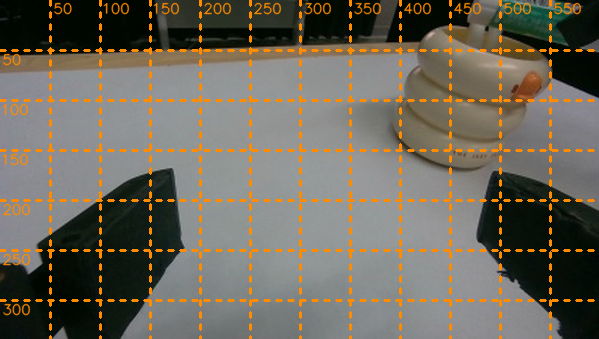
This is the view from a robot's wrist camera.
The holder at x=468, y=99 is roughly 0.092 m across.
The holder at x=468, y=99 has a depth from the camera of 0.236 m.
